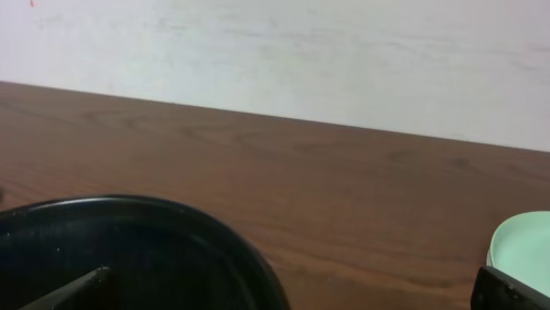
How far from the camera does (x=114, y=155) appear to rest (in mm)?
515

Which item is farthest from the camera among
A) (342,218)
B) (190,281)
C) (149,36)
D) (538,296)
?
(149,36)

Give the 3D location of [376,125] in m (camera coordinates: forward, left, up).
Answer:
(0.589, -0.169, 0.049)

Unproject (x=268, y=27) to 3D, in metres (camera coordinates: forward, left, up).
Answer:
(0.576, 0.010, 0.203)

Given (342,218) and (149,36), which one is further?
(149,36)

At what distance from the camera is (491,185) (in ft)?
1.457

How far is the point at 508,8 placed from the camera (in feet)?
1.514

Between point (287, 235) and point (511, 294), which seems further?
point (287, 235)

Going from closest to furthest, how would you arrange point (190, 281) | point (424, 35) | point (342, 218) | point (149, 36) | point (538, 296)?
1. point (538, 296)
2. point (190, 281)
3. point (342, 218)
4. point (424, 35)
5. point (149, 36)

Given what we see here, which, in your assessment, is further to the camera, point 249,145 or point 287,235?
point 249,145

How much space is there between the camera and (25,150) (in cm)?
52.9

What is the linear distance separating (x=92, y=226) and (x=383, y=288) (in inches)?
11.52

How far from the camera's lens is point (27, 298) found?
11.60 inches

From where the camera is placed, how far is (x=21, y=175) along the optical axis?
468 millimetres

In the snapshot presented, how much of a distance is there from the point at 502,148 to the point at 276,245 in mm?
403

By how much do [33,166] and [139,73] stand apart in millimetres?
274

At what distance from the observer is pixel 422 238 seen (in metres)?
0.358

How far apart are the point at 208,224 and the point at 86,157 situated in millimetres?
259

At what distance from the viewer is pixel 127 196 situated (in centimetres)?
38.7

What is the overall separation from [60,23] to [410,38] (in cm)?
63.6

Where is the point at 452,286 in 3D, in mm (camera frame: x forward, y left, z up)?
(304, -157, -116)

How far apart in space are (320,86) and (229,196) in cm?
26.5

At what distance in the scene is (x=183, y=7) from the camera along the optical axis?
1.991ft
